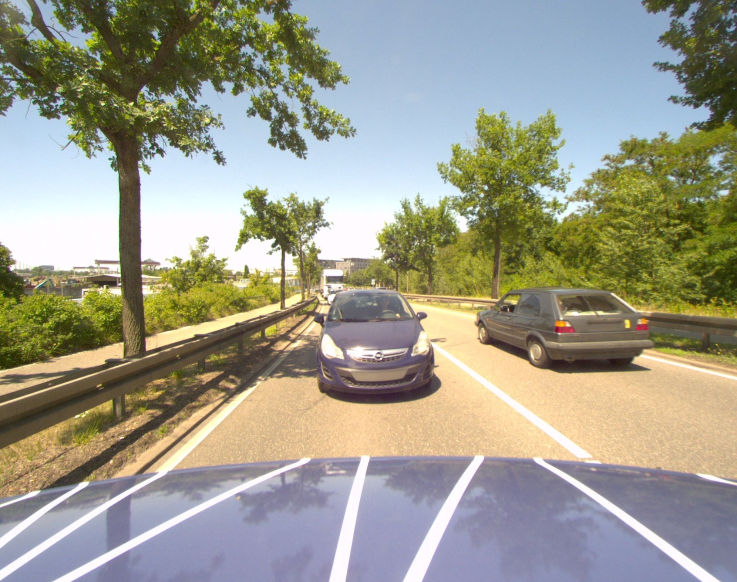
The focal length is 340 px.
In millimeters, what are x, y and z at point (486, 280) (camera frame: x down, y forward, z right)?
(-1063, 33613, 11646)

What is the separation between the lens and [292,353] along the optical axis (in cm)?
869

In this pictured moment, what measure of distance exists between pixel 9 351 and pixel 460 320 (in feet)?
46.0

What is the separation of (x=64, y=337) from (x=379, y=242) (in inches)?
1394

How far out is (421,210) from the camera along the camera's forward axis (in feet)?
93.3

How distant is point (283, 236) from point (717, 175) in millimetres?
25239

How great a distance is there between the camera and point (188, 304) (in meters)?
13.1

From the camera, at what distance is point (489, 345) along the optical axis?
883 cm

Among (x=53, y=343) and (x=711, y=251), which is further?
(x=711, y=251)

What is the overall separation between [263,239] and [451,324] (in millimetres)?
9084

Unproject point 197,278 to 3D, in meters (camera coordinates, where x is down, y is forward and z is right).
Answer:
(-0.80, 21.51, -11.01)

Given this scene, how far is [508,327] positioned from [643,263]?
51.8ft

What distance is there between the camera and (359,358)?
4384mm

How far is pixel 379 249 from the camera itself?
41.3m

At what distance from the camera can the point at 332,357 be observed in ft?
14.4

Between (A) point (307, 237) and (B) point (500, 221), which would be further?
(A) point (307, 237)

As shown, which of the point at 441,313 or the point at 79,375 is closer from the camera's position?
the point at 79,375

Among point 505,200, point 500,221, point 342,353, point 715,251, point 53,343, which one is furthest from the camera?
point 715,251

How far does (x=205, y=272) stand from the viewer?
21.8 m

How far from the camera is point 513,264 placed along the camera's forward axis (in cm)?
4084

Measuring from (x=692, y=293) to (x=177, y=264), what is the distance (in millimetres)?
28874

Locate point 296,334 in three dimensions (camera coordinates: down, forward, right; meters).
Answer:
(1.46, 11.44, -2.47)

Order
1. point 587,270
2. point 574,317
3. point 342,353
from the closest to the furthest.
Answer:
1. point 342,353
2. point 574,317
3. point 587,270
